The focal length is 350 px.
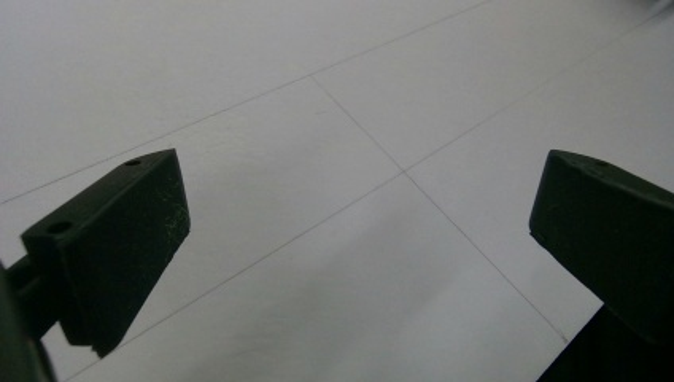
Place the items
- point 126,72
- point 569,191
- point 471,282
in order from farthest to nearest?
point 126,72, point 471,282, point 569,191

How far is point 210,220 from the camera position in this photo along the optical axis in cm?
16.6

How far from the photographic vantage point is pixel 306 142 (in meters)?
0.20

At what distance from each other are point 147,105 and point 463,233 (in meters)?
0.19

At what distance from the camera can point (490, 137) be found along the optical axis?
21.1 cm

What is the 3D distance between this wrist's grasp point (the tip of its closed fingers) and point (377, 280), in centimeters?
6.9

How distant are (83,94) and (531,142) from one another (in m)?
0.27

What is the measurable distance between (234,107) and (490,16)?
221 millimetres

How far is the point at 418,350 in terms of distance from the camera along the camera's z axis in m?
0.14

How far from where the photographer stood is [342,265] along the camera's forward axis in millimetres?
160

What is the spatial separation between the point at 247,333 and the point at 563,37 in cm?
31.1

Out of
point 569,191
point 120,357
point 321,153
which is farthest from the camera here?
point 321,153

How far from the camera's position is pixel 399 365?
5.49 inches

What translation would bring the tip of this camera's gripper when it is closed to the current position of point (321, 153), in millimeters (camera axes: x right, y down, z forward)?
(-13, -16, 86)

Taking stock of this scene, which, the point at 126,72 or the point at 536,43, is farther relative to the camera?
the point at 536,43

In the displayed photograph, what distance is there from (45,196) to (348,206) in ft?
0.48

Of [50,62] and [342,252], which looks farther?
[50,62]

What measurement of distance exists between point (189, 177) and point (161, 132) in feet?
0.12

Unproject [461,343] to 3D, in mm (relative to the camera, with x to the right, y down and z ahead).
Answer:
(53, 65, 146)

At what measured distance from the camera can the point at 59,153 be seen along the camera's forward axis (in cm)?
17.9

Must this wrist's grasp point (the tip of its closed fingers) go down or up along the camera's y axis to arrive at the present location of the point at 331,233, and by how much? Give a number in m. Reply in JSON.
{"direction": "down", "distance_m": 0.025}

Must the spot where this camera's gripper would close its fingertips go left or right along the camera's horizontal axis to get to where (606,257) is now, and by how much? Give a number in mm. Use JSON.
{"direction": "right", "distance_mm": 50}

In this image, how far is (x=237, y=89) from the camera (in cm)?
21.5

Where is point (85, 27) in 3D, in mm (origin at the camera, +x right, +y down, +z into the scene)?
(-172, -111, 233)

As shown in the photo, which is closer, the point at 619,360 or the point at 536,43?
the point at 619,360

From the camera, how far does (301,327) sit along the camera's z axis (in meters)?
0.14

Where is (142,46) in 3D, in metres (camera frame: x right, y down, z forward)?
(-0.130, -0.096, 0.229)
